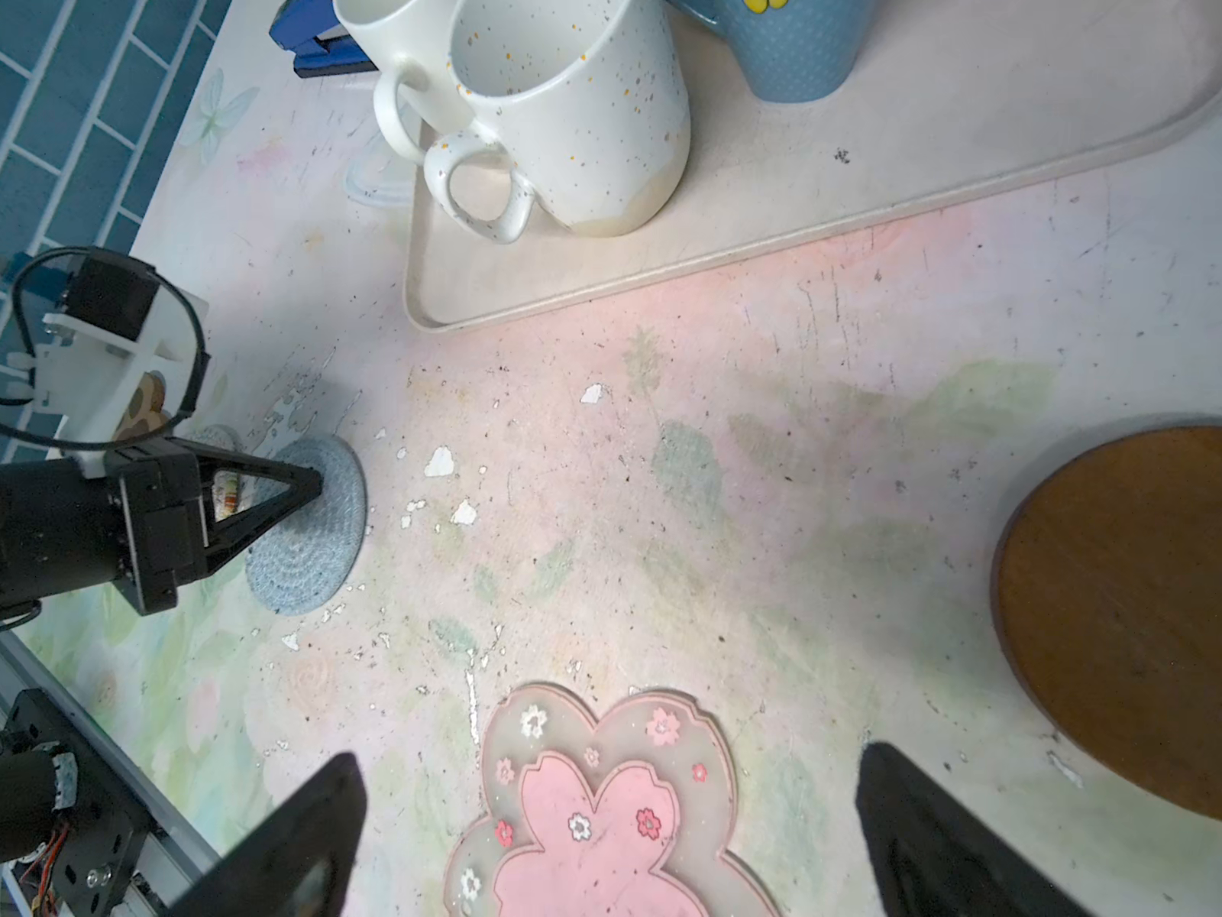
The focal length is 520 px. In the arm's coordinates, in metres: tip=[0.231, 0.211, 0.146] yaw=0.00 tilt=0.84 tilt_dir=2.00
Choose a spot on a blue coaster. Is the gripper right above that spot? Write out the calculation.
Blue coaster: at (308, 547)
Going straight down, the gripper lands at: (736, 698)
Gap right in the picture ≈ -0.257 m
Gap up in the picture ≈ 0.073 m
Picture right, in the arm's axes = (cos(yaw), sin(yaw)) = (cos(0.00), sin(0.00)) = (1.000, 0.000)
Picture up, in the arm's axes = (-sin(yaw), cos(yaw)) = (0.000, 1.000)
Move = gap right · picture right + gap up · picture up = -0.257 · (1.000, 0.000) + 0.073 · (0.000, 1.000) = (-0.257, 0.073) m
Goal = tip + move = (0.231, 0.211) + (-0.257, 0.073) = (-0.026, 0.284) m
Distance to move = √((-0.257)² + 0.073²) = 0.267 m
Lined up (within 0.02 m)? 0.267 ≥ 0.02, so no
